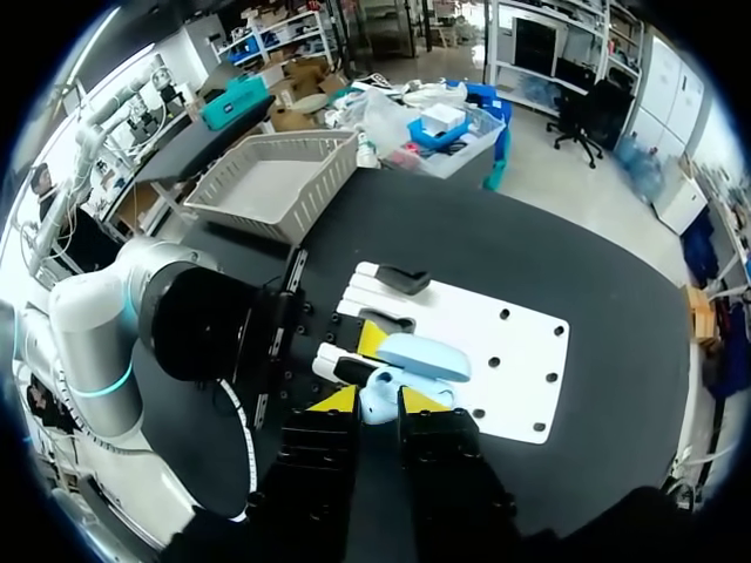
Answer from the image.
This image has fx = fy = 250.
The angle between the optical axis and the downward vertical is 30°.
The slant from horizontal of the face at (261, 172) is 3°.
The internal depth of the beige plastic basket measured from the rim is 7.8 centimetres.
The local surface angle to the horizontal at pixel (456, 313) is 1°.
